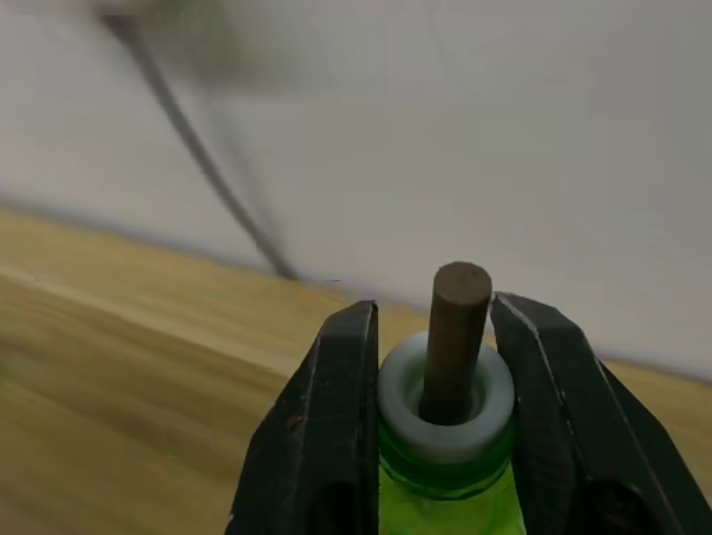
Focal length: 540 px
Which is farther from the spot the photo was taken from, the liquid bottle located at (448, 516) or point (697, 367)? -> Point (697, 367)
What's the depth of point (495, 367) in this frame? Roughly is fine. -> Approx. 8 cm
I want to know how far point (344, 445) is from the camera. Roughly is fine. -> Approx. 6 cm
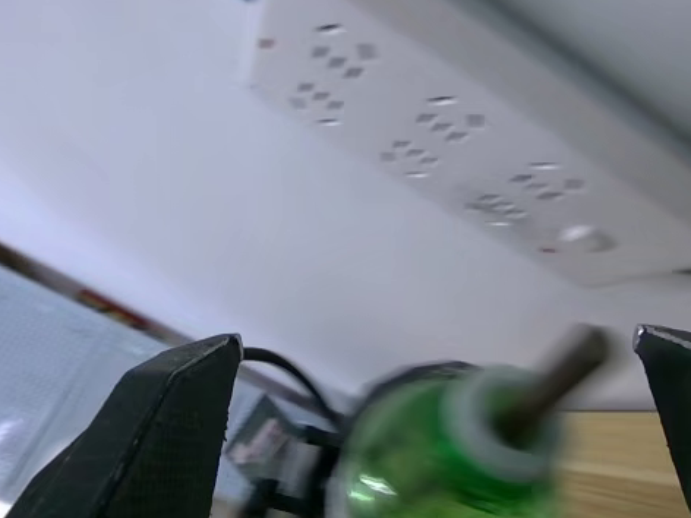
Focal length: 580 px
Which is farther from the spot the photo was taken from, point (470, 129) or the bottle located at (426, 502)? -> Point (470, 129)
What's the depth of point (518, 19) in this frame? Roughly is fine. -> Approx. 18 cm
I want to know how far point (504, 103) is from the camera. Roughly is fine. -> Approx. 18 cm
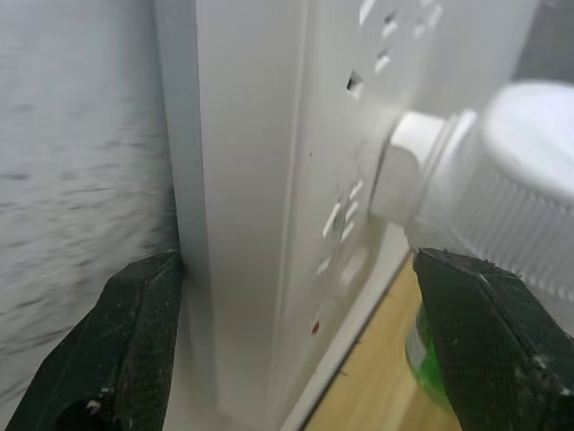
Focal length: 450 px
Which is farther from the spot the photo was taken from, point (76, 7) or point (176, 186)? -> Point (176, 186)
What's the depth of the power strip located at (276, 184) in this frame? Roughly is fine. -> Approx. 8 cm
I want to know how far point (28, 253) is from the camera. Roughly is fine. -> Approx. 7 cm
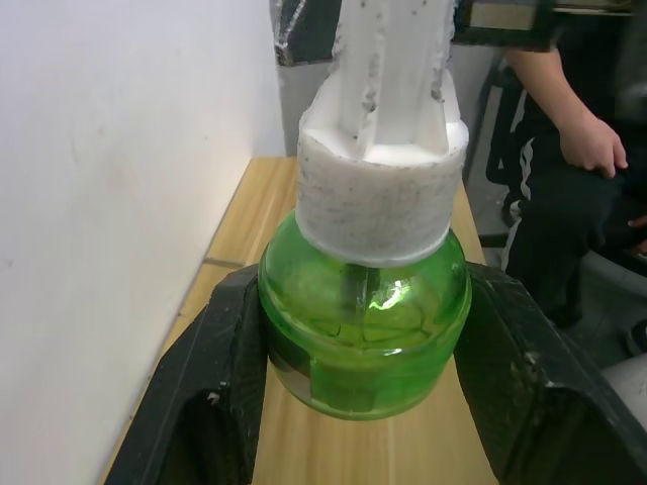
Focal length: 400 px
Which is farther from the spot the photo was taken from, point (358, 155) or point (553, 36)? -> Point (553, 36)
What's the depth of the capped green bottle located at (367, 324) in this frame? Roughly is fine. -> Approx. 7 cm
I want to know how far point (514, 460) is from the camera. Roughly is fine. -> Approx. 6 cm
